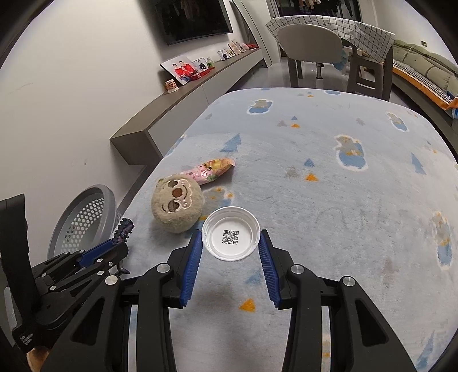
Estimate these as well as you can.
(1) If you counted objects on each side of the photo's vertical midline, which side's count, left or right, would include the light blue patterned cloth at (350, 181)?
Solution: right
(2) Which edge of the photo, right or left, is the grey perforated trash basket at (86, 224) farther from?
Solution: right
